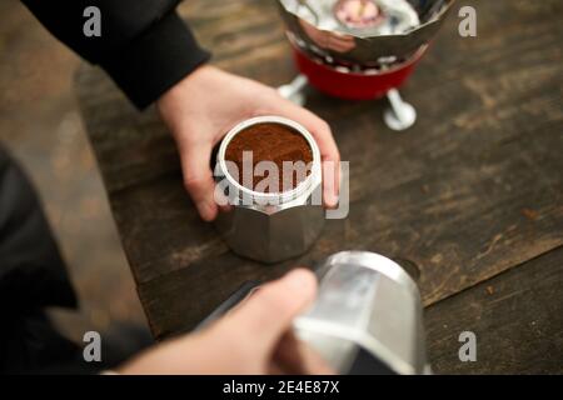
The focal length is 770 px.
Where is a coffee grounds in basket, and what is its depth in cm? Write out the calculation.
Pixel: (270, 151)
Edge pixels: (228, 145), (312, 159)
Apparent span = sqrt((312 - 228)**2 + (159 - 145)**2) = 85 px
Physical span ~ 6.1 cm
Distance from the camera = focal length * physical span / apparent span = 770 * 6.1 / 85 = 55.3 cm
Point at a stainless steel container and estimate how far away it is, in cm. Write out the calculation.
Pixel: (270, 209)
Edge pixels: (269, 116), (272, 261)
Apparent span = sqrt((272 - 269)**2 + (261 - 116)**2) = 145 px
Physical span ~ 10.6 cm
Distance from the camera = focal length * physical span / apparent span = 770 * 10.6 / 145 = 56.3 cm
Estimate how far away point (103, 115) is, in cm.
67.6
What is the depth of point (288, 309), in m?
0.419
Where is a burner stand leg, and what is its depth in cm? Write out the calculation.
Pixel: (398, 113)
Edge pixels: (392, 89), (404, 129)
Apparent span = sqrt((404 - 392)**2 + (129 - 89)**2) = 42 px
Physical span ~ 3.6 cm
Distance from the camera = focal length * physical span / apparent span = 770 * 3.6 / 42 = 66.0 cm
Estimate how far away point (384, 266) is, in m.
0.497
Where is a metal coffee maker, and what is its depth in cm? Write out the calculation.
Pixel: (359, 316)
Edge pixels: (242, 286), (422, 331)
Apparent span = sqrt((422 - 242)**2 + (331 - 286)**2) = 186 px
Physical span ~ 11.2 cm
Distance from the camera = focal length * physical span / apparent span = 770 * 11.2 / 186 = 46.4 cm
